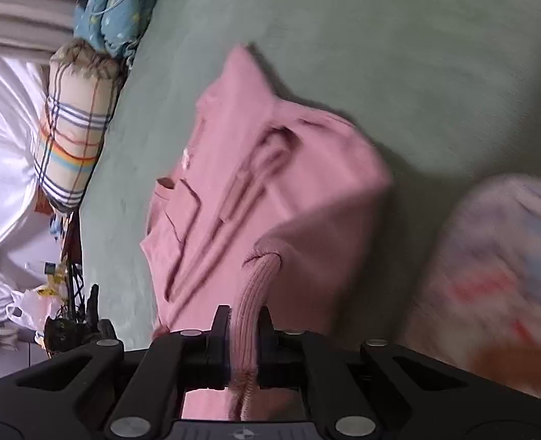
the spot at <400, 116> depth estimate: 0.289 m
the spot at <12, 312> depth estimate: 1.403 m
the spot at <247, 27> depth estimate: 0.550 m
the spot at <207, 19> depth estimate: 0.714 m
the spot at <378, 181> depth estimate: 0.262 m
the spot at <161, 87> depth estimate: 0.871 m
